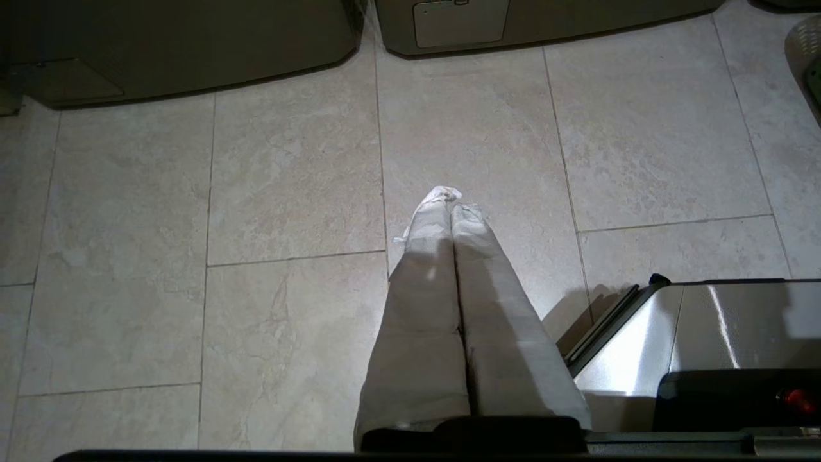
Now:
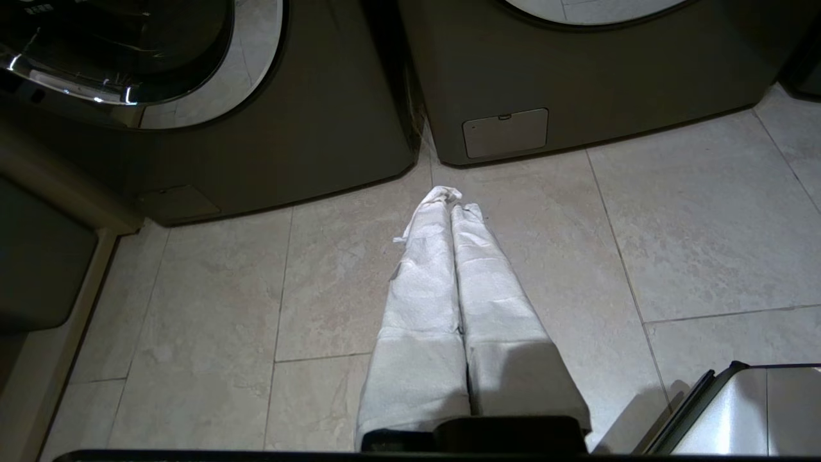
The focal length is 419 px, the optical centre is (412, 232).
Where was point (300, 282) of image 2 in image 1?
[229, 181]
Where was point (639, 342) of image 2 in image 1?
[571, 249]
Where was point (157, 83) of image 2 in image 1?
out of view
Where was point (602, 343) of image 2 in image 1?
[538, 250]
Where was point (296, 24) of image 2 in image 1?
out of view
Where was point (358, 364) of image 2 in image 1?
[298, 269]
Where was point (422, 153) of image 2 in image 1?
[365, 36]
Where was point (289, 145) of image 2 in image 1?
[205, 17]
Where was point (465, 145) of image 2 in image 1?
[415, 32]
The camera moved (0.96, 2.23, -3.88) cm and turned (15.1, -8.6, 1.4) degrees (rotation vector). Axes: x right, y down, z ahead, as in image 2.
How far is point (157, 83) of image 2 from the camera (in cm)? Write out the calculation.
Same point in image 1: out of view, so can't triangulate
Depth by eye ≈ 68.3 cm
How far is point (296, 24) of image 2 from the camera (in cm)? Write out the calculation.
Same point in image 1: out of view, so can't triangulate
Depth by eye ≈ 61.6 cm
